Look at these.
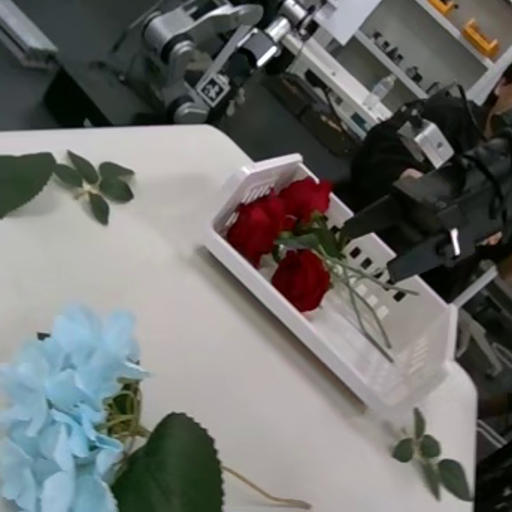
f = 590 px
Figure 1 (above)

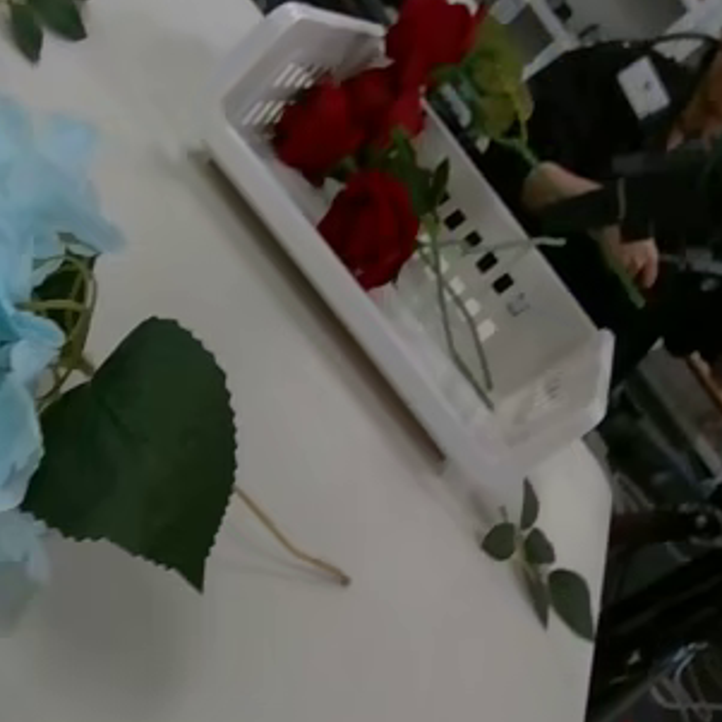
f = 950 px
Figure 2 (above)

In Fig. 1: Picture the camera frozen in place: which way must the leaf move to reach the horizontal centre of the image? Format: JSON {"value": "right"}
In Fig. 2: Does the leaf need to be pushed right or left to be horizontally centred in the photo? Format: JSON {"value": "right"}
